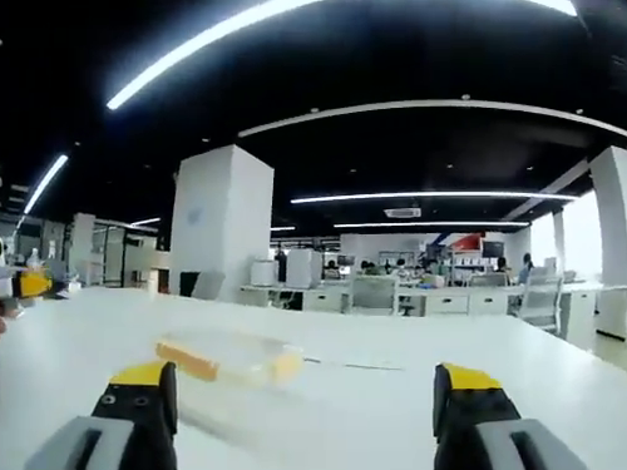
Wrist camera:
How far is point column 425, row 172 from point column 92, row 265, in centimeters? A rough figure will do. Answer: 747
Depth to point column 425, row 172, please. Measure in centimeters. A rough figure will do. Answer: 414
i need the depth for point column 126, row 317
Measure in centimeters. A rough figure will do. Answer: 72
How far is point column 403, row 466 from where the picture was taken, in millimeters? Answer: 168
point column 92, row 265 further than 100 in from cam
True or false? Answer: True.
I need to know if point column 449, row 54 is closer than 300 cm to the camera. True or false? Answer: True.
